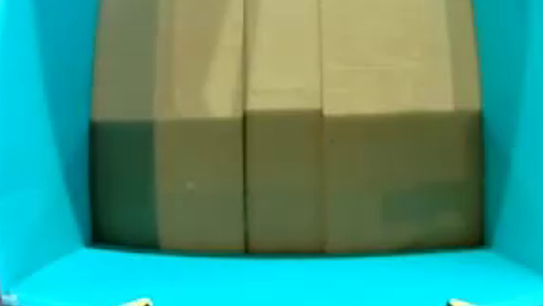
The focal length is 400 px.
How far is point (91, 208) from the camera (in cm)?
33.0
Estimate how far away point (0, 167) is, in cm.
20.4
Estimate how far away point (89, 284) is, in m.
0.23
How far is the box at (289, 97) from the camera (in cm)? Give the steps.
Physical size ≈ 6.2 cm
Edges: (246, 97), (319, 97)
Size in the image = 319 − 246 = 73 px
Distance from the camera = focal length × physical size ÷ size in the image = 400 × 6.2 ÷ 73 = 34.0 cm
